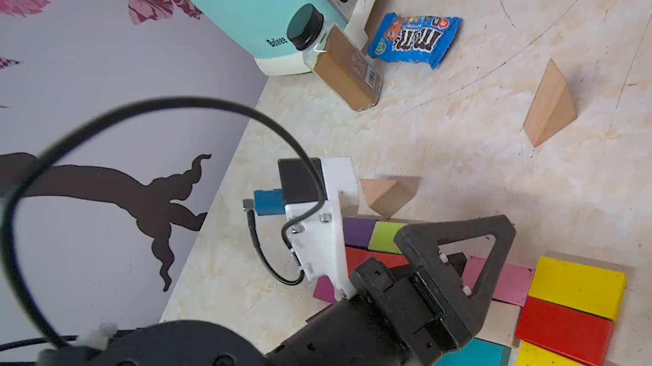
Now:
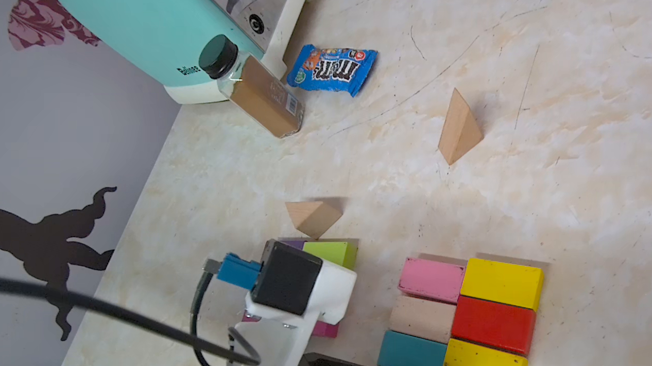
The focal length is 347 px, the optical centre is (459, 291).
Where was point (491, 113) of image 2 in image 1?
[588, 89]
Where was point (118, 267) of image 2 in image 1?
[209, 230]
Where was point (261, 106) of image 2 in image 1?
[341, 78]
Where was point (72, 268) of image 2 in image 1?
[174, 227]
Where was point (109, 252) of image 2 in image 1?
[203, 215]
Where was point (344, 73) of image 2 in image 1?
[426, 43]
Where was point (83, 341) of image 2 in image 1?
[180, 294]
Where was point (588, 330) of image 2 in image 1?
out of view
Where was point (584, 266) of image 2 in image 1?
out of view
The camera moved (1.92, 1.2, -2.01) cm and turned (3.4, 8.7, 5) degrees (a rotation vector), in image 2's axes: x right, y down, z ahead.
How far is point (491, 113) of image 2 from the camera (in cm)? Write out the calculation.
In image 1: (588, 89)
Lens distortion: small, but non-square pixels can throw off triangulation
Estimated depth ≈ 33.8 cm
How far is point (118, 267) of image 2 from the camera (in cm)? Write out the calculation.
In image 1: (209, 230)
Lens distortion: small
With the camera's turn undone = (209, 230) rotated by (-3.4, -8.7, -5) degrees = (116, 271)
Shift in y = 271 - 267 = 4 px, too small to triangulate
Estimated depth ≈ 54.7 cm
